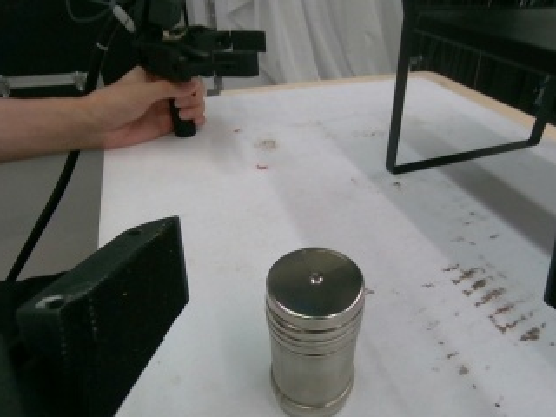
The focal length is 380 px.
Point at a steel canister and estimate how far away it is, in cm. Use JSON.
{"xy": [313, 327], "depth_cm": 14.2}
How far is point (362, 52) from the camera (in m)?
1.893
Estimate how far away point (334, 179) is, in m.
0.369
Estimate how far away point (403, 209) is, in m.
0.333
